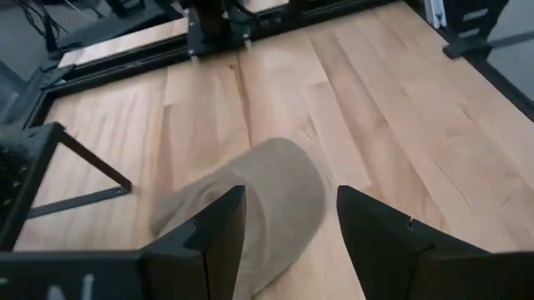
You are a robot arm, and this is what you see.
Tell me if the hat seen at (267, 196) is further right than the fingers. No
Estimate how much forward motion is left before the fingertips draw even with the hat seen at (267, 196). 5.7 inches
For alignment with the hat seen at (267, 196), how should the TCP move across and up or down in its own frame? Left by 0.5 inches, down by 3.1 inches
